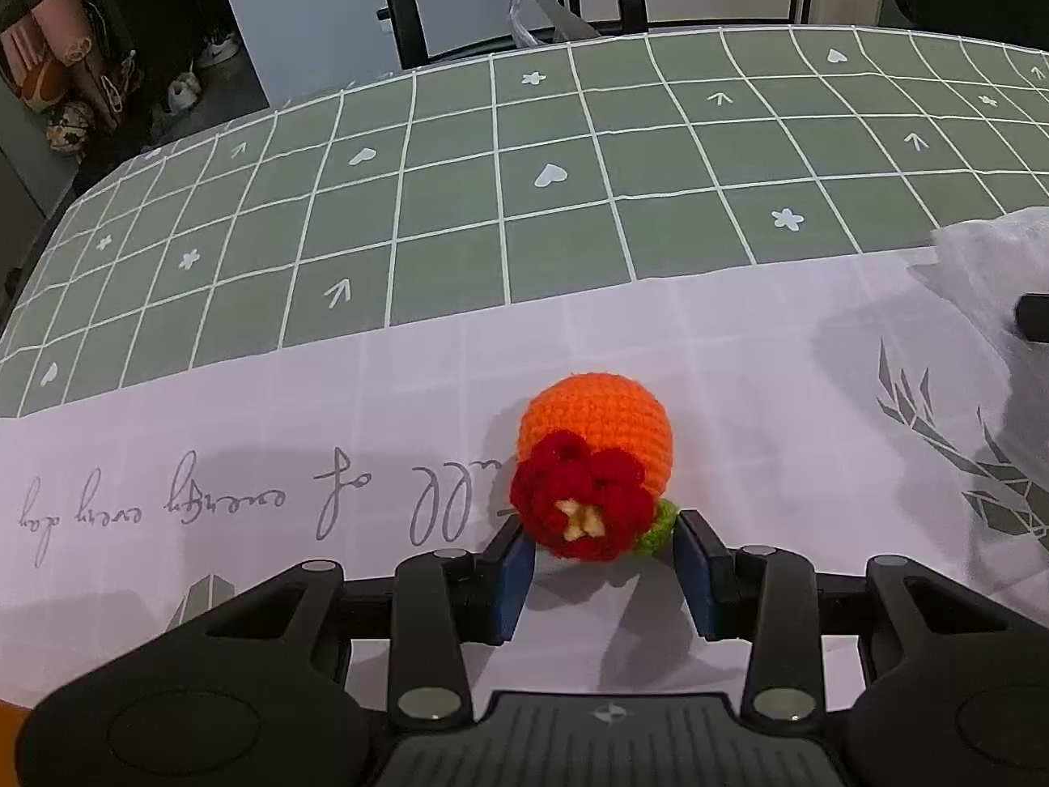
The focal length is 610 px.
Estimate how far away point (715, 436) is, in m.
0.189
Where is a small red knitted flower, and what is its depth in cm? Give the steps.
Pixel: (581, 502)
Endpoints: (514, 475), (651, 524)
Size in the image = sqrt((651 - 514)^2 + (524 - 475)^2) = 145 px
Real size: about 3.2 cm
Distance from the camera = focal length * real size / size in the image = 610 * 3.2 / 145 = 13.5 cm
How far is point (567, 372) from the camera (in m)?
0.205
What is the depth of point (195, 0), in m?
2.003
